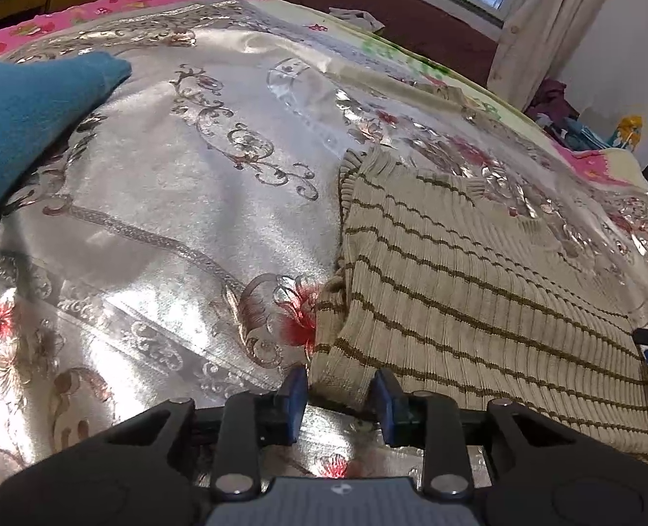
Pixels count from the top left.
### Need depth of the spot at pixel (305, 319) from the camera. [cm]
18.6 cm

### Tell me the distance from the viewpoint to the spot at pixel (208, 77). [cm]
31.4 cm

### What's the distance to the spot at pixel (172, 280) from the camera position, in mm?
164 mm

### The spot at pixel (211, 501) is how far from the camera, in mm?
53 mm

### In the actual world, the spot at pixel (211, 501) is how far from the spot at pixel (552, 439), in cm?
7.7 cm

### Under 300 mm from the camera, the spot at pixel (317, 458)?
yes

